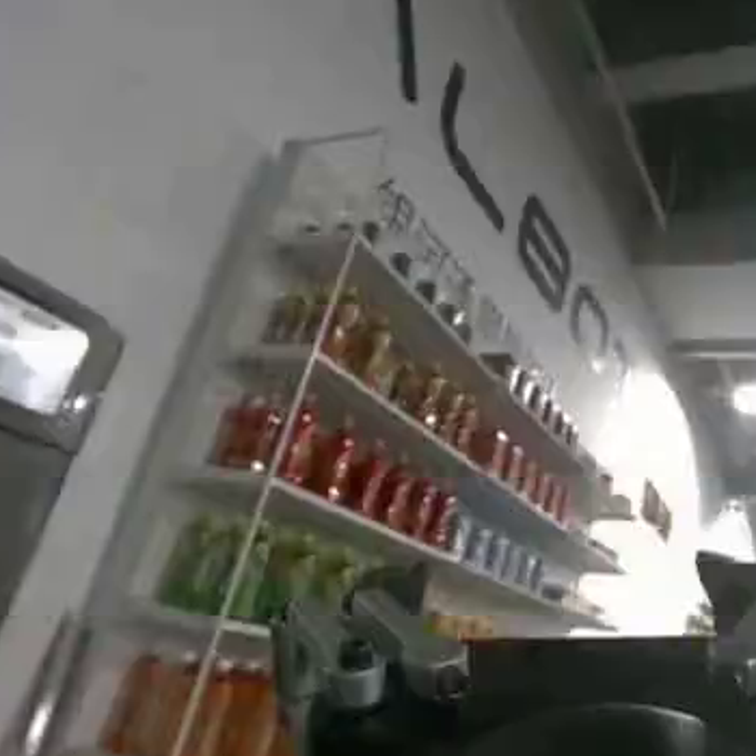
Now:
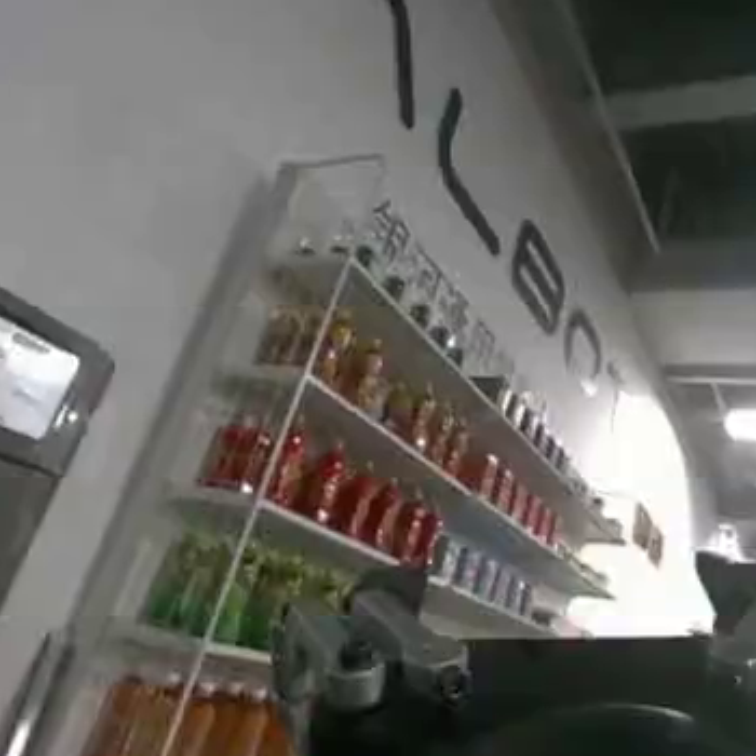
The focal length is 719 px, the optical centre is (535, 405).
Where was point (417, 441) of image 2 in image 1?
[427, 419]
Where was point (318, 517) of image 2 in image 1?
[330, 495]
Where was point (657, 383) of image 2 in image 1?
[665, 358]
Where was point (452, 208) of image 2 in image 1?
[457, 184]
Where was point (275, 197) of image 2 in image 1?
[279, 174]
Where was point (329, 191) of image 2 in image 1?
[333, 167]
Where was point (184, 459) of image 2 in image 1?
[195, 438]
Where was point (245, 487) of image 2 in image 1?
[256, 466]
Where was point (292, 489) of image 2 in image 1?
[303, 467]
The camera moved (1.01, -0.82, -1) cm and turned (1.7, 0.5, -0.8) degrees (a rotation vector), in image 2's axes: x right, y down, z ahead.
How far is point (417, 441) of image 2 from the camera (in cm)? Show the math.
Match in image 1: (427, 419)
Lens distortion: small
Without the rotation = (427, 419) rotated by (-1.7, -0.5, 0.8) degrees = (420, 439)
Disparity in x = 420 − 417 = 3 px, too small to triangulate
Depth ≈ 229.8 cm
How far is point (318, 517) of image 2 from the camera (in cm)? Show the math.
Match in image 1: (330, 495)
Lens distortion: small
Without the rotation = (330, 495) rotated by (-1.7, -0.5, 0.8) degrees = (321, 514)
Disparity in x = 321 − 318 = 3 px, too small to triangulate
Depth ≈ 186.1 cm
